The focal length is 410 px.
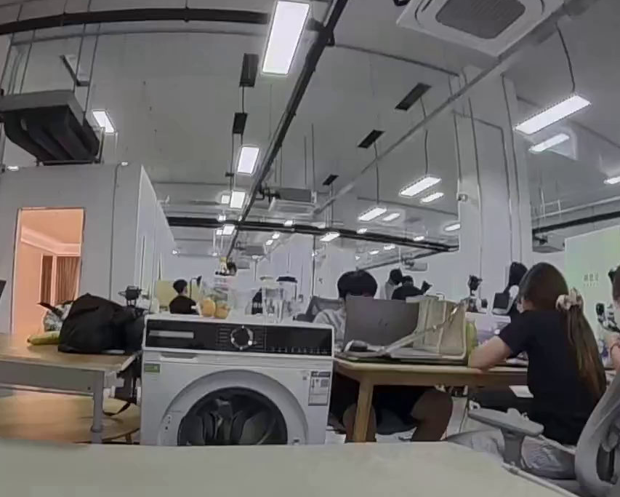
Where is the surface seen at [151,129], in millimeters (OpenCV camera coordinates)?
(-2718, -2274, 7041)

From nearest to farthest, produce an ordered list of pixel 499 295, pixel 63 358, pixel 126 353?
pixel 63 358 < pixel 126 353 < pixel 499 295

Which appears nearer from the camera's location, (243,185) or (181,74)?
(181,74)

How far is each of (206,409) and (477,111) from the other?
6.88 m

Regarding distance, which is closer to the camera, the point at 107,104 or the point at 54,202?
the point at 54,202

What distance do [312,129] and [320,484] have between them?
25.859ft

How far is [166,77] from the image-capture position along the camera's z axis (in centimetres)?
646.0

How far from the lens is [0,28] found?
9.997 feet

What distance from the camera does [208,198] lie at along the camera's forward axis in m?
7.78

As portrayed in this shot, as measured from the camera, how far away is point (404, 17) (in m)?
3.12

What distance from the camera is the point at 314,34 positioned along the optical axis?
14.046ft

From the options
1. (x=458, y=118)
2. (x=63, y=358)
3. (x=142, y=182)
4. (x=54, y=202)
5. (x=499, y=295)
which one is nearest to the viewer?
(x=63, y=358)

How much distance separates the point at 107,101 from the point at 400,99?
5181 millimetres

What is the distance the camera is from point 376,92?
7351mm

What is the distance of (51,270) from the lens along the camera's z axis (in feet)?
18.21

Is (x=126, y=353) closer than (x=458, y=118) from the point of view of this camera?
Yes

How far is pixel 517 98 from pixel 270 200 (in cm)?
496.0

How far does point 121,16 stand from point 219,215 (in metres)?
4.76

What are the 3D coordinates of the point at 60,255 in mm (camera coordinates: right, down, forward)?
(-3809, -29, 5620)

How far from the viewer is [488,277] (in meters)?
6.06

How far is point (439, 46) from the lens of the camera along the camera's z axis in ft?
19.53

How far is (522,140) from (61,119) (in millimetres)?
6897

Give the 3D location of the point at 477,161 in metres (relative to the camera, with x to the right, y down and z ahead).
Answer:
(2.715, -1.468, 6.442)
